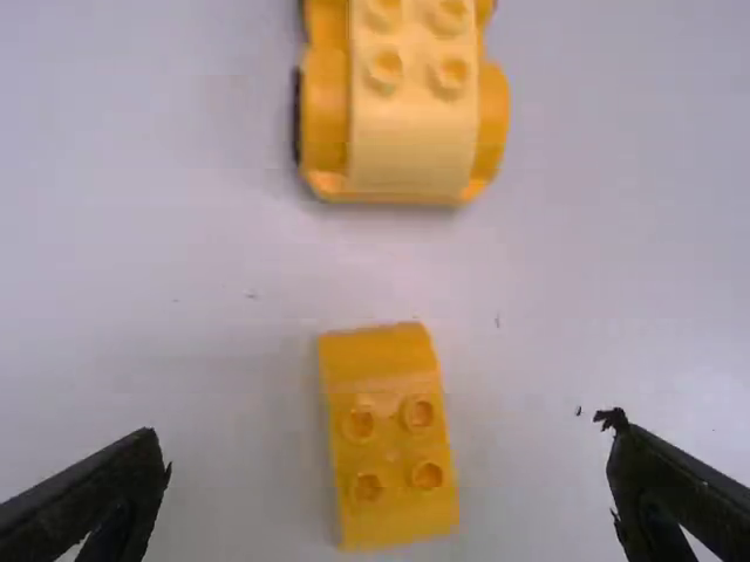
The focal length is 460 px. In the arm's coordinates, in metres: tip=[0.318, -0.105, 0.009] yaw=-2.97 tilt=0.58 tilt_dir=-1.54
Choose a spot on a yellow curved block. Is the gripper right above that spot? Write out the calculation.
Yellow curved block: pixel (404, 105)
Going straight down, the gripper lands at: (379, 428)
Error right in the image ≈ 0.006 m
Error up in the image ≈ 0.079 m
Image right, in the arm's axes = (cos(yaw), sin(yaw)) = (cos(-2.97), sin(-2.97)) = (-0.985, -0.171)
Image up, in the arm's axes = (-sin(yaw), cos(yaw)) = (0.171, -0.985)
Move = error right × image right + error up × image up = 0.006 × (-0.985, -0.171) + 0.079 × (0.171, -0.985) = (0.008, -0.079) m
New position = tip + move = (0.318, -0.105) + (0.008, -0.079) = (0.326, -0.184) m
Length of the move = √(0.008² + (-0.079)²) = 0.079 m
Lined up (within 0.02 m)? 0.079 ≥ 0.02, so no
